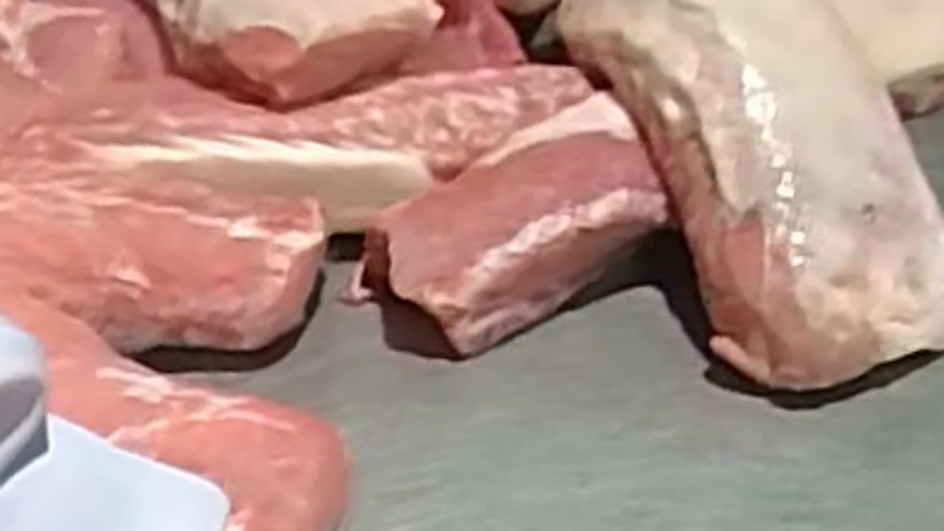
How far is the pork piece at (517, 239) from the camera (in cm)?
80.3
